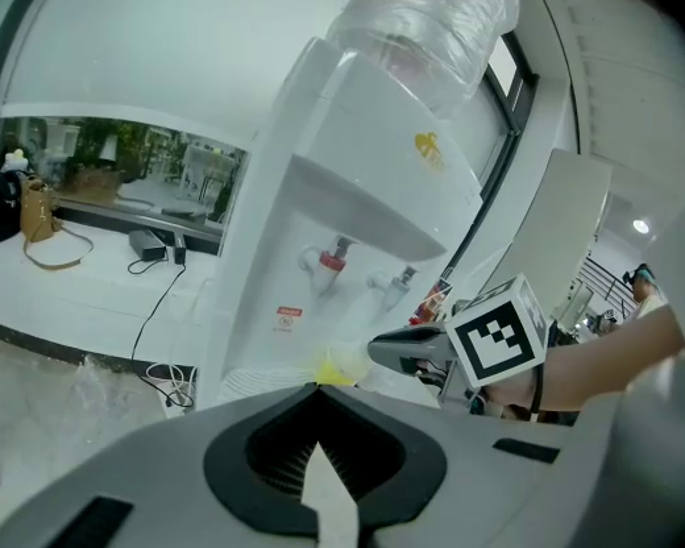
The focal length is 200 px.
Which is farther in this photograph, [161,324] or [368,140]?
[161,324]

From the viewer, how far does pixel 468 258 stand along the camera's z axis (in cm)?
126.0

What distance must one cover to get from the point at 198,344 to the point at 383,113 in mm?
676

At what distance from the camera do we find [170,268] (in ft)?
1.466

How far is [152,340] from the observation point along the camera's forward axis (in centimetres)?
39.9

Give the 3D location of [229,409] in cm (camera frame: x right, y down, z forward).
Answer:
(-4.5, 5.5, 6.2)

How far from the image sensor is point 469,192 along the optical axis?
0.804 ft

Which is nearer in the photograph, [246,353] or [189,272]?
[246,353]

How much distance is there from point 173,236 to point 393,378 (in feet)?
3.058

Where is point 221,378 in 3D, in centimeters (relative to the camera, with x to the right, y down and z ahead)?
(-17.0, 14.9, 22.8)

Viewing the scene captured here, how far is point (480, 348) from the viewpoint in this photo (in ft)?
0.458

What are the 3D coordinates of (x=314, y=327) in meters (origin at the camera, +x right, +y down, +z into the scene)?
(-0.041, 0.079, 0.284)

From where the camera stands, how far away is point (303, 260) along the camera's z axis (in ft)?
0.734

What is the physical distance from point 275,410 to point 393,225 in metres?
0.225

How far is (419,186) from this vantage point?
0.665ft

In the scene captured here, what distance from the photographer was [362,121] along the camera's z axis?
148 mm

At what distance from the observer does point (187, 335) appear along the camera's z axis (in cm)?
45.3

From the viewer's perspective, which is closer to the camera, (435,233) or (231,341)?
(231,341)

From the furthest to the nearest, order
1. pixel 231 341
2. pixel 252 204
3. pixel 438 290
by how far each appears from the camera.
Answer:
pixel 438 290 → pixel 231 341 → pixel 252 204

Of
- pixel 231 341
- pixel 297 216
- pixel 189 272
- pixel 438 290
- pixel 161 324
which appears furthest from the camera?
pixel 438 290

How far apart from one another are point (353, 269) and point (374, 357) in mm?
123

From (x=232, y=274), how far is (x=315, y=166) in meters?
0.118

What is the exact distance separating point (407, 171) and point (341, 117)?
0.084 m
